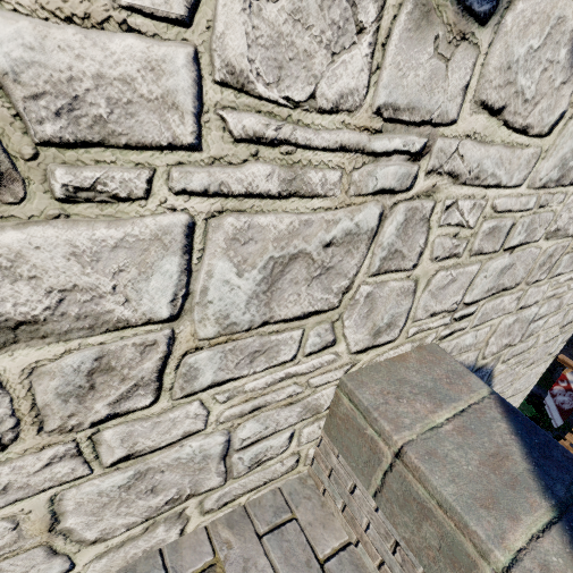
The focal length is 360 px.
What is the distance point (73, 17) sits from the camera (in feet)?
2.59

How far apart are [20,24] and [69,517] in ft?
6.22

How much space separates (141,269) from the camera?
1199 millimetres

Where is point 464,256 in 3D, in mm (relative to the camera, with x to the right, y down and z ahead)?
(1147, -193, 2309)

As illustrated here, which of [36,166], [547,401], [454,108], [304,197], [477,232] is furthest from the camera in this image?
[547,401]

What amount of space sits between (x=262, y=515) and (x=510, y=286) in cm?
261

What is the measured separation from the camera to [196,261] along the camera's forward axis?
4.24ft

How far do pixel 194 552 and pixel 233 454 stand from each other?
28.9 inches

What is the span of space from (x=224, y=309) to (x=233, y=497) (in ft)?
5.27

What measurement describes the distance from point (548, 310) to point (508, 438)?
8.39 ft

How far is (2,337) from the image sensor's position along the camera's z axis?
109 centimetres

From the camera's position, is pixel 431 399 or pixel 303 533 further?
pixel 303 533

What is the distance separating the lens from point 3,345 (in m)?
1.10

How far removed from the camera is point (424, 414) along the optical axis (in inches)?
84.5

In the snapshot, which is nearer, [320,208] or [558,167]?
[320,208]

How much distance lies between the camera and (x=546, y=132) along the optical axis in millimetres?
2021

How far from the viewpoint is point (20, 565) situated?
5.54 ft

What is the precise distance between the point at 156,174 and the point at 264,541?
2.41 metres

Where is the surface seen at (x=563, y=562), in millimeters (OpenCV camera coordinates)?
(1201, 1191, 1576)

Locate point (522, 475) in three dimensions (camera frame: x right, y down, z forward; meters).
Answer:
(1.24, 0.99, 1.91)

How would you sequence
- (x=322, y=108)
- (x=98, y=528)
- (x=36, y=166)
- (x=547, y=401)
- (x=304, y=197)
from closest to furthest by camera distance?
(x=36, y=166) → (x=322, y=108) → (x=304, y=197) → (x=98, y=528) → (x=547, y=401)

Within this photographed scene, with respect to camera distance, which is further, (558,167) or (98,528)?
(558,167)

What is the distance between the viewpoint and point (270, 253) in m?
1.45
